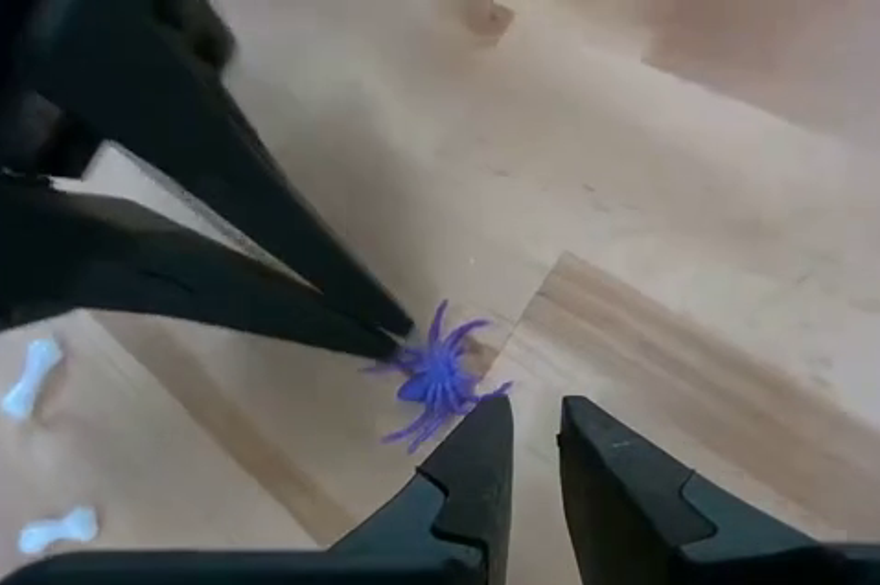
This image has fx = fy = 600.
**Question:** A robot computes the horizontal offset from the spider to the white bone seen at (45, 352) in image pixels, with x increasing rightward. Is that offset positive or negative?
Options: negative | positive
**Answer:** negative

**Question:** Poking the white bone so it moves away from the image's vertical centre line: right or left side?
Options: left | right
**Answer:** right

